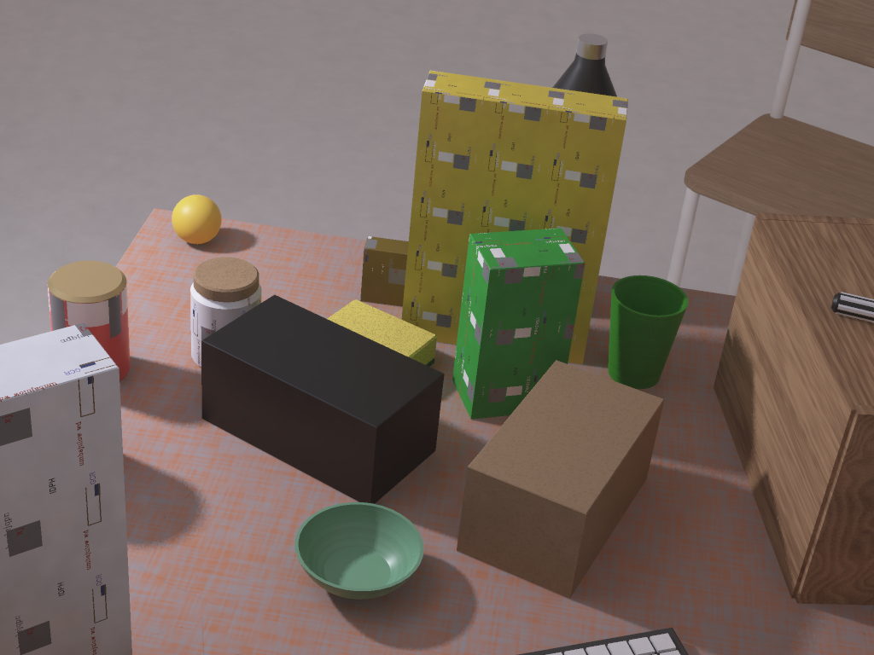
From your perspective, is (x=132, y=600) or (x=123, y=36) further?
(x=123, y=36)

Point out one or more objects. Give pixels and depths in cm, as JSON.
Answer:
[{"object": "cup", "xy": [641, 332], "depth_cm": 141.5}, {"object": "box", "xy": [514, 315], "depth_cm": 133.7}]

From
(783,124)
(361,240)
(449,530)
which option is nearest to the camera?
(449,530)

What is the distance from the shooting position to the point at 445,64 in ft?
13.86

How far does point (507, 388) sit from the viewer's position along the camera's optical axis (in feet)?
4.55

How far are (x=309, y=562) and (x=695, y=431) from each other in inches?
17.43

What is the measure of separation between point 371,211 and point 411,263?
2.00 metres

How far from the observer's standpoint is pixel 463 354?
140.1 centimetres

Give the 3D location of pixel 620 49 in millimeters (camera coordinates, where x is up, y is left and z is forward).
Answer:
(886, -582, 4449)

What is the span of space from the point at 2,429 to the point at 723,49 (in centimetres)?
395.5

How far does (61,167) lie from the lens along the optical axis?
3.48 meters

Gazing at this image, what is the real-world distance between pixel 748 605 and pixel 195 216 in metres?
0.76

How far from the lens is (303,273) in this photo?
5.234 ft

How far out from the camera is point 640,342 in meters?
1.42

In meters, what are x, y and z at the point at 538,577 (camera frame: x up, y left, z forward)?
(-0.216, -0.087, 1.205)

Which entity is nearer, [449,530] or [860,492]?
[860,492]

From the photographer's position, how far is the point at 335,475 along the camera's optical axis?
1281 mm

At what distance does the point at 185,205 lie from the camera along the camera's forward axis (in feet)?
5.23
